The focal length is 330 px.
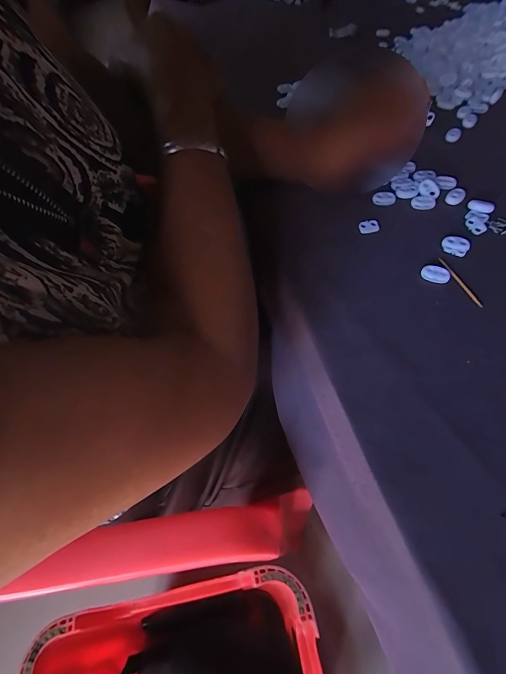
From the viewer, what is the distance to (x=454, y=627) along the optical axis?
0.17 m

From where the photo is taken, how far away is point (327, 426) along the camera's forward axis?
0.24m

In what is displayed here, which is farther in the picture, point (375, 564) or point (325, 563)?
point (325, 563)

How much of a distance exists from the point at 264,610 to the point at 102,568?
1.576ft

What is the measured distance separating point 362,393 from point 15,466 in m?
0.20

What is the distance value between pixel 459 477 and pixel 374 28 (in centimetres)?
76.1

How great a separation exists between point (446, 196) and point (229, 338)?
0.946ft

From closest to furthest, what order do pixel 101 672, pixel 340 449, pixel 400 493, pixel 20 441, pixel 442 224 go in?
pixel 20 441 → pixel 400 493 → pixel 340 449 → pixel 442 224 → pixel 101 672

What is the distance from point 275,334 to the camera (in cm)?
31.5

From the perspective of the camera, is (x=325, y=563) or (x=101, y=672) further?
(x=325, y=563)

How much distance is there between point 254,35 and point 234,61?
0.327ft

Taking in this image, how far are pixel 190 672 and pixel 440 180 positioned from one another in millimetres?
724

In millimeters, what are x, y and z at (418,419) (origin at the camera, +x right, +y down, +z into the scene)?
(112, 56, 221)

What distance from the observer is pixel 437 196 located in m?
0.33

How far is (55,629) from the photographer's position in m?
0.37

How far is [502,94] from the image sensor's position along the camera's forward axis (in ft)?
1.46

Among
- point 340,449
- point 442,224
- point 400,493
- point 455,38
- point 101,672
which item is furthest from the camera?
point 455,38

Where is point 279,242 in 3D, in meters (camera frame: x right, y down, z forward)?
(0.026, -0.093, 0.321)

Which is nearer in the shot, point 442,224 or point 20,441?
point 20,441

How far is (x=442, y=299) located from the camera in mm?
271

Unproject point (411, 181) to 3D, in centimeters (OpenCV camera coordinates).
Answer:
(16.7, -16.5, 34.5)

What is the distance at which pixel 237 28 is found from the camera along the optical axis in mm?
686

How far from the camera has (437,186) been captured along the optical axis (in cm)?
33.4
